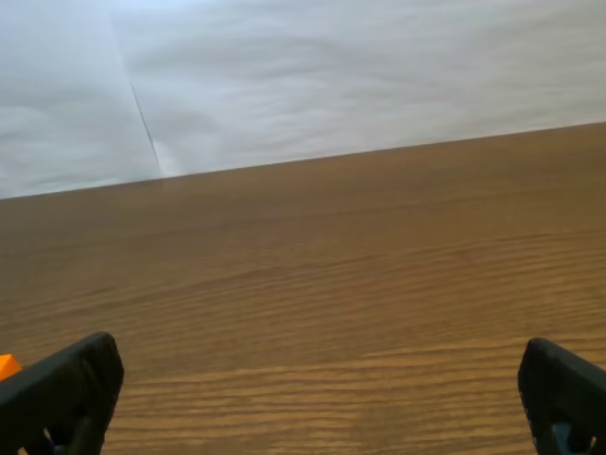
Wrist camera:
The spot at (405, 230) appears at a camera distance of 43.8 centimetres.
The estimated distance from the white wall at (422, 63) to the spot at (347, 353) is 42.5 centimetres.
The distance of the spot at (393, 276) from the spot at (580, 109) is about 44.9 centimetres.
